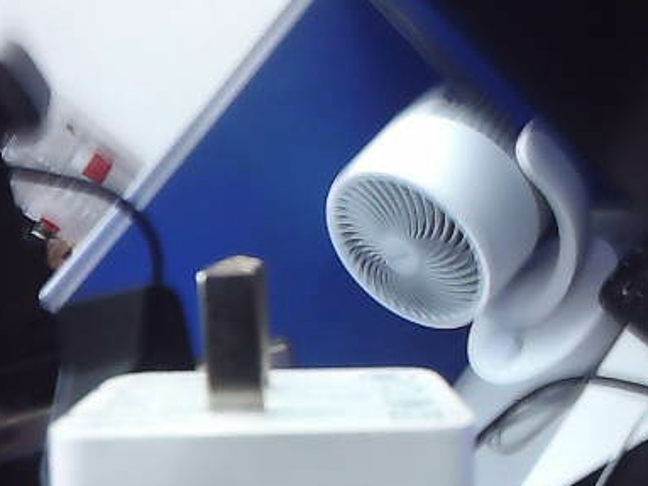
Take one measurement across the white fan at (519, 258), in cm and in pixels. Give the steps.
Actual size ≈ 27.4 cm
Edge pixels: (366, 146), (616, 329)
Size in the image = √((616 − 366)² + (329 − 146)²) = 310 px
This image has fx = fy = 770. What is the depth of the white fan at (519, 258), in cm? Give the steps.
Depth = focal length × actual size ÷ size in the image = 770 × 27.4 ÷ 310 = 68.1 cm
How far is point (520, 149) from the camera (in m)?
0.672
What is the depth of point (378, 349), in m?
0.829
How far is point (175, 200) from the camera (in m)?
0.736
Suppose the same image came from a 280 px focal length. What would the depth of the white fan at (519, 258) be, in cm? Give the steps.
Depth = focal length × actual size ÷ size in the image = 280 × 27.4 ÷ 310 = 24.7 cm
